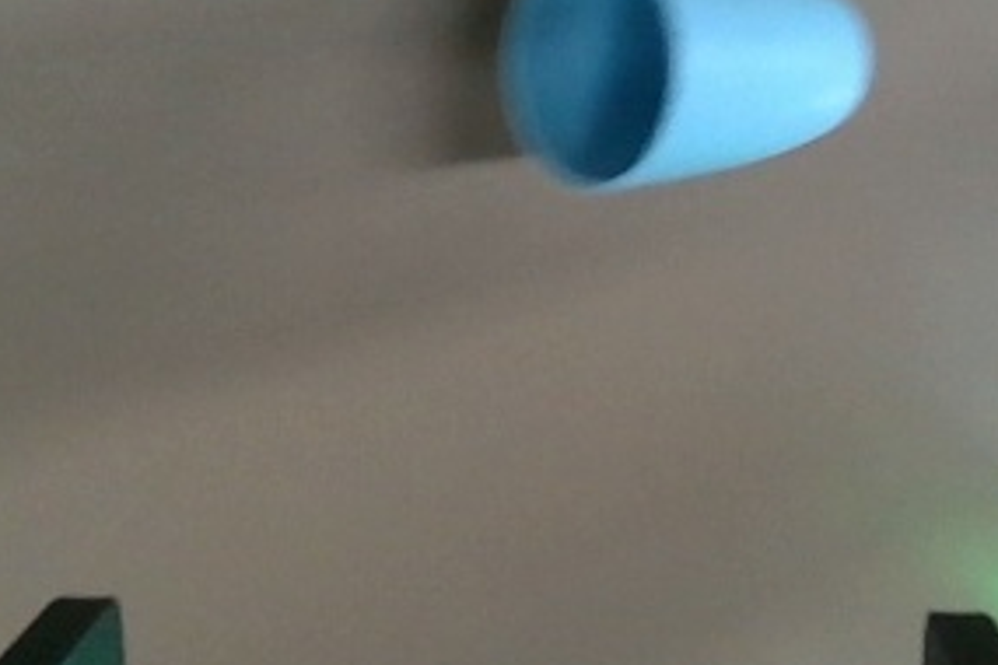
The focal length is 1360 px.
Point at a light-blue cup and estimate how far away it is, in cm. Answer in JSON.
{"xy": [688, 85], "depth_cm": 39.1}
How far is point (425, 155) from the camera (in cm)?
43.4
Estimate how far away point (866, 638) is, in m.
0.723
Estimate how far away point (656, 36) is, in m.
0.449
